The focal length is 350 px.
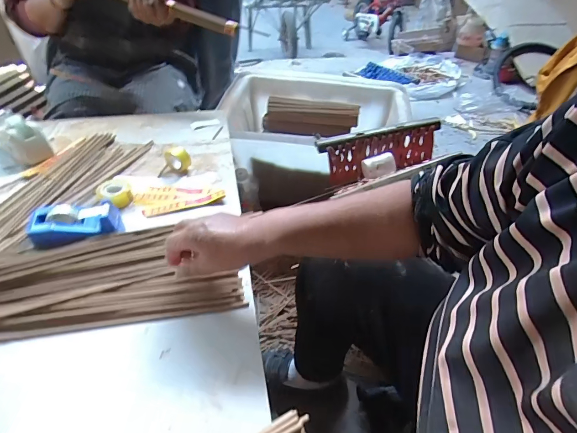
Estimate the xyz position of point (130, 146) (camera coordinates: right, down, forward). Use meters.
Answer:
(-0.297, -0.131, 0.669)

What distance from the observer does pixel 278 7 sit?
253.4 cm

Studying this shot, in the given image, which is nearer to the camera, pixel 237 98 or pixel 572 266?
pixel 572 266

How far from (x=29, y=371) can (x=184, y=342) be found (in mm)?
151

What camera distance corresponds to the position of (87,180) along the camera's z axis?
583 millimetres

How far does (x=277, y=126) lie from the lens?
1.224 metres

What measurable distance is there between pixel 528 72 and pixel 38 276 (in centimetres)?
234.6

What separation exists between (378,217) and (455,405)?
0.602 ft

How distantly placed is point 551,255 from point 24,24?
3.906ft

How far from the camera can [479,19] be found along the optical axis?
211.0 cm

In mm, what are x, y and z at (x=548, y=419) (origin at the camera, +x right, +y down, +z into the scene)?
(130, 101, 171)

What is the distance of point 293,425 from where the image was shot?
239mm

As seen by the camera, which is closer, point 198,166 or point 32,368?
point 32,368

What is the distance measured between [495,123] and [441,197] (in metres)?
1.557

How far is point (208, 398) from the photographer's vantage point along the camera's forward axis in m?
0.344

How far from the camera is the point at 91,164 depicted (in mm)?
617

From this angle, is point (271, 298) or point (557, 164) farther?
point (271, 298)

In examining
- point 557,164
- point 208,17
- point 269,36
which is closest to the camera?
point 557,164

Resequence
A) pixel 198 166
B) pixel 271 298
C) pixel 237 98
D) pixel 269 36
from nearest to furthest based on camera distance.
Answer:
pixel 198 166, pixel 271 298, pixel 237 98, pixel 269 36

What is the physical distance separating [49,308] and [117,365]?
0.108 metres

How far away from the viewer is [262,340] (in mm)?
837

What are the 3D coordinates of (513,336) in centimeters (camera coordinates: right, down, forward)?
(13.0, 6.9, 19.7)

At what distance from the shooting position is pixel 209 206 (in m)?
0.542
